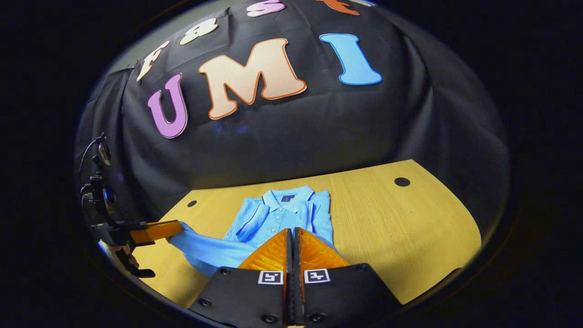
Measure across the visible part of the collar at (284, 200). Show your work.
True size ≈ 14.3 cm
Edges: (264, 203), (309, 198)
Size in pixels = √((309 − 264)² + (203 − 198)²) = 45 px
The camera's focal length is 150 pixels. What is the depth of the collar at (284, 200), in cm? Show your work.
Depth = focal length × true size ÷ size in pixels = 150 × 14.3 ÷ 45 = 47.7 cm
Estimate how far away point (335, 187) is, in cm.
45.2
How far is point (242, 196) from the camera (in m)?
0.525
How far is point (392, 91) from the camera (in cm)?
36.4
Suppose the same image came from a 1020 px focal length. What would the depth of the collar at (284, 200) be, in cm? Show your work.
Depth = focal length × true size ÷ size in pixels = 1020 × 14.3 ÷ 45 = 324.1 cm
